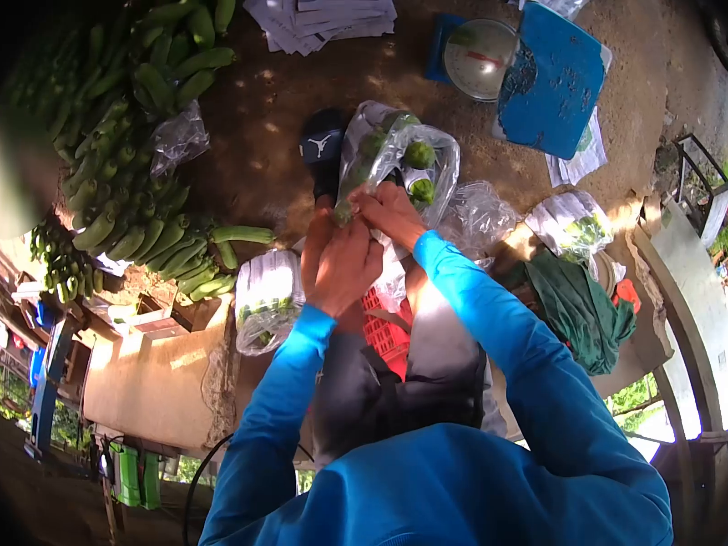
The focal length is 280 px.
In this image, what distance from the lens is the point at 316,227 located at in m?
0.604

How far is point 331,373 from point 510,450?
31.4 cm

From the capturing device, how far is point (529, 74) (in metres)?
0.333

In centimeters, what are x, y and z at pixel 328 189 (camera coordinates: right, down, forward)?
(-8.8, -20.5, 65.7)

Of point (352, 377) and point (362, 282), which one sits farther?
point (352, 377)

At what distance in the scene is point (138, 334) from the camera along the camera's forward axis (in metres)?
1.357

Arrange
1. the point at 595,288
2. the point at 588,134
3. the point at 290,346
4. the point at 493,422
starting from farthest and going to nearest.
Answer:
the point at 595,288
the point at 588,134
the point at 493,422
the point at 290,346

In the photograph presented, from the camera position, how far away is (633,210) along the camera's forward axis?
879 mm

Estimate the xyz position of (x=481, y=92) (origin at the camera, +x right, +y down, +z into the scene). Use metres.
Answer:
(0.251, -0.403, 0.480)

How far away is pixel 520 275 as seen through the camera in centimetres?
114.3

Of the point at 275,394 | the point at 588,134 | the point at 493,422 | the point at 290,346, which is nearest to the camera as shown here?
the point at 275,394

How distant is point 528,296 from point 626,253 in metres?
0.700

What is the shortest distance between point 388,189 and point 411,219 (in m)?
0.060

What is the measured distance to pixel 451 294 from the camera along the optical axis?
0.348 m

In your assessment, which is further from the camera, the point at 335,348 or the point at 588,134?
the point at 588,134

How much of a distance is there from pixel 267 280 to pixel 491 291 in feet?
2.436

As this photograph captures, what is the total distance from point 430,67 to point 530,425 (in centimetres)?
75.3

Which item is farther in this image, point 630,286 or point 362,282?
point 630,286

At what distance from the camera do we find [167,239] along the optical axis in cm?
68.8

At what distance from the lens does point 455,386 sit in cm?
39.7

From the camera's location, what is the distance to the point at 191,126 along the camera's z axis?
54.1 centimetres

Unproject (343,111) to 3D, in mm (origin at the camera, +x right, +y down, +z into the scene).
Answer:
(-58, -417, 632)

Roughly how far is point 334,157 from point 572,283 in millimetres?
1032
